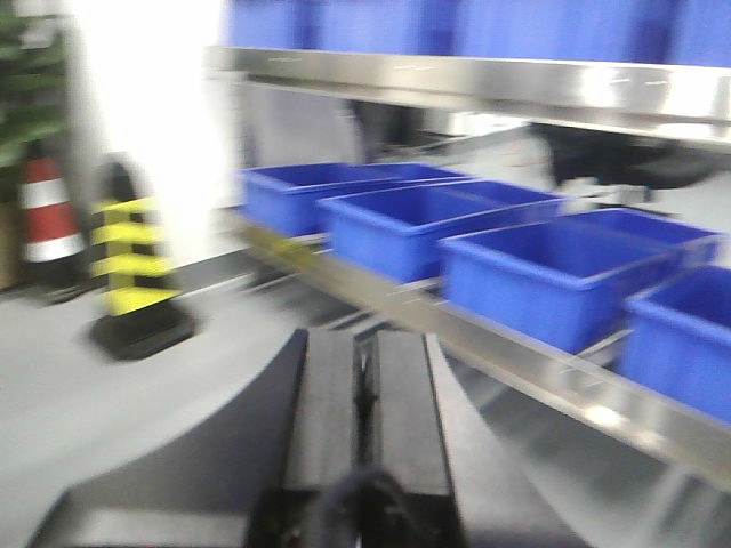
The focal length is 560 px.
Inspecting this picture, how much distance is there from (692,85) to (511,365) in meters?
0.62

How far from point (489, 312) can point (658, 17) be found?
0.66 meters

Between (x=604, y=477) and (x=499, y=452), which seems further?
(x=604, y=477)

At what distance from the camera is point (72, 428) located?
1476mm

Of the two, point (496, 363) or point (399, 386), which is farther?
point (496, 363)

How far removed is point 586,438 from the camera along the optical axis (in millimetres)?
1419

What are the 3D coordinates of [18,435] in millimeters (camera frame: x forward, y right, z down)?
(1444, -852, 480)

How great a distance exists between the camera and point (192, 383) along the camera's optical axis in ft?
5.46

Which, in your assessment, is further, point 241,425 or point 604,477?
point 604,477

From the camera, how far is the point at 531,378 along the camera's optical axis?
1.14m

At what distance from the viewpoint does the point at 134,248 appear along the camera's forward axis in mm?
1818

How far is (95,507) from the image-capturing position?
0.06 metres

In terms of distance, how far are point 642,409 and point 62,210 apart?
6.269ft

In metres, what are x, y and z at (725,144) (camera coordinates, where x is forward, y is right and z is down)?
(0.804, 0.528, -0.146)

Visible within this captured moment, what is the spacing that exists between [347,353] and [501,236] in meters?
1.43

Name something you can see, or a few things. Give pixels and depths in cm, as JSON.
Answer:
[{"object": "red-and-white cone", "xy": [49, 210], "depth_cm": 199.6}, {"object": "shelf", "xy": [503, 344], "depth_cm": 118.2}]

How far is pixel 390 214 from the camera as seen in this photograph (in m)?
1.79

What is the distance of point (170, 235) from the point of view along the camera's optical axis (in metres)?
2.06
